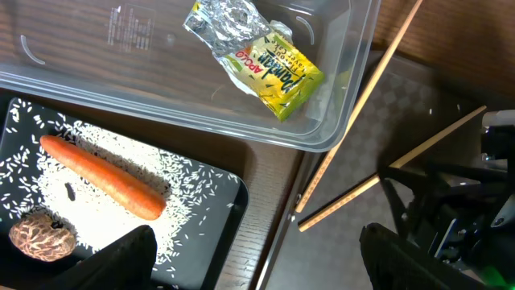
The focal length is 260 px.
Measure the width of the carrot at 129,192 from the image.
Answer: 2.6 cm
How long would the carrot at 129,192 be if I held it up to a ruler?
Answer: 14.0 cm
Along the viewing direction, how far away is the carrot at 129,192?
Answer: 25.8 cm
